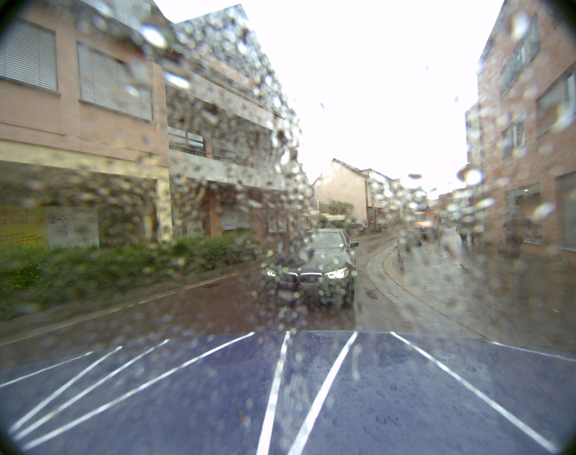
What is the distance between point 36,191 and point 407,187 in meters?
51.5

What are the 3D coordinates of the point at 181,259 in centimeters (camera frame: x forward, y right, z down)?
(587, -313, 86)

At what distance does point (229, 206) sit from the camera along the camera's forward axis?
11505 millimetres

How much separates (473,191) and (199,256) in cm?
1966

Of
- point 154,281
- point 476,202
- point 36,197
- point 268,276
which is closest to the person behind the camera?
point 268,276

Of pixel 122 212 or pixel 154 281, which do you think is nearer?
pixel 154 281

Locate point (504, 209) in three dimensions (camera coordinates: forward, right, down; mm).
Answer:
(9776, 10427, -990)

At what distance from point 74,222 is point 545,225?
638 inches

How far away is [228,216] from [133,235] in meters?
4.41

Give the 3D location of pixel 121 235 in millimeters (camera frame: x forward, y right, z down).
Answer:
(8600, -7132, 247)

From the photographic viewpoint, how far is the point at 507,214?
964cm

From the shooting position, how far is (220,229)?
35.7 ft

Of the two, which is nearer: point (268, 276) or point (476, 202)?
point (268, 276)

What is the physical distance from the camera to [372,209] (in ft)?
91.1

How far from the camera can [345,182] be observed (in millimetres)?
29067

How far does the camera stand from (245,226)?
40.4 ft

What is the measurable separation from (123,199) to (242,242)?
4861mm

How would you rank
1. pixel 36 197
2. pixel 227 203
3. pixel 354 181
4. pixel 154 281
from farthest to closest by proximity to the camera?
pixel 354 181
pixel 227 203
pixel 36 197
pixel 154 281

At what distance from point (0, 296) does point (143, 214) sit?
217 inches

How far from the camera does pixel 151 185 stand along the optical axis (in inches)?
261

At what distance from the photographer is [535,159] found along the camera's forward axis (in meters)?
7.33

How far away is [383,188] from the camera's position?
31.5m
